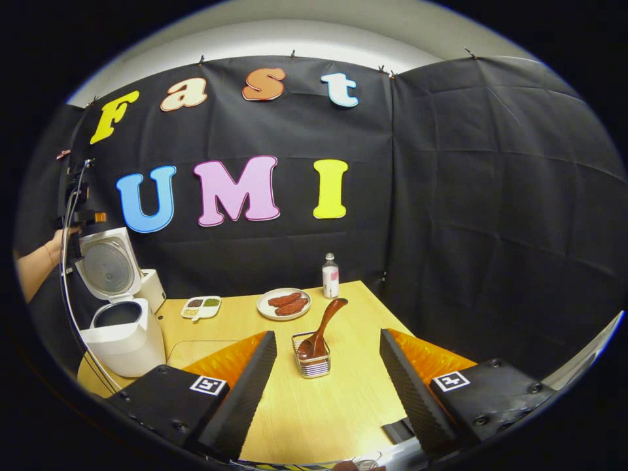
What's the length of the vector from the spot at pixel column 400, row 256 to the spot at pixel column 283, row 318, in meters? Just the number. 0.67
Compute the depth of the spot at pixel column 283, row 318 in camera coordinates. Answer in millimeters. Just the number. 631
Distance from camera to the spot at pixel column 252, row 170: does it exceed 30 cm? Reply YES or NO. YES
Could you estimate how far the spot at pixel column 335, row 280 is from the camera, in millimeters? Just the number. 734
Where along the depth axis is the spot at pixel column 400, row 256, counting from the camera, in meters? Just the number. 0.99
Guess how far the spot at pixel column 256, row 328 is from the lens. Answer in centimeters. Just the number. 59
